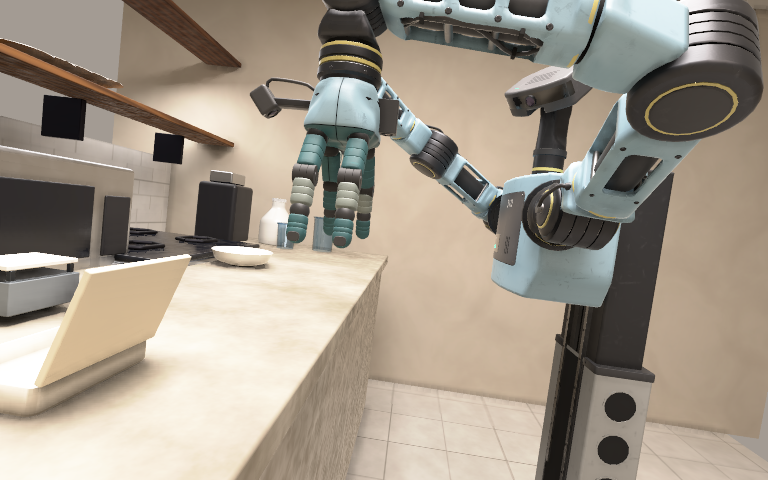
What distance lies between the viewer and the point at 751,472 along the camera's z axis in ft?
7.071

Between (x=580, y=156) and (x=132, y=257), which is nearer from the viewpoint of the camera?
(x=132, y=257)

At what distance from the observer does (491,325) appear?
2.670 m

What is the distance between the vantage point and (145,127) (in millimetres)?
2777

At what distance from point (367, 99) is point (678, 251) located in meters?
2.935

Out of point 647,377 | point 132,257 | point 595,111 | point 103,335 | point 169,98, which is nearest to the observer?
point 103,335

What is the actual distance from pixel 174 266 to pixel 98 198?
28.54 inches

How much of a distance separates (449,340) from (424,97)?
1.645 metres

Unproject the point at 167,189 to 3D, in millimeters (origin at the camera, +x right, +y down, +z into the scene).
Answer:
(-1519, -354, 2770)

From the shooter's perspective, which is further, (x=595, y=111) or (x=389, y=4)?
(x=595, y=111)

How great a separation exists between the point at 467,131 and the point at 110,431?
2.556m

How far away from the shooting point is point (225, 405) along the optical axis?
1.412 ft

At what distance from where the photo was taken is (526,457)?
2.028 meters

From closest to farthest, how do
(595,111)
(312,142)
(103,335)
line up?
1. (312,142)
2. (103,335)
3. (595,111)

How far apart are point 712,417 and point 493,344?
1.491 meters

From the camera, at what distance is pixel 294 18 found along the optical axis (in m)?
2.662

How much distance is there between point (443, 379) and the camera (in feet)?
8.898

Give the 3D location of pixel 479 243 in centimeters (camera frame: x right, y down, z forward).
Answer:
(64.1, 2.3, 264.8)

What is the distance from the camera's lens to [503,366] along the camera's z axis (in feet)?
8.785

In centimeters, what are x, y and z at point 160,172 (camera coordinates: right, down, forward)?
(-151.2, -45.7, 267.1)

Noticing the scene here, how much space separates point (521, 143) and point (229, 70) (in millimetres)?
2039

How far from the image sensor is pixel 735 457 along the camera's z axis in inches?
90.45
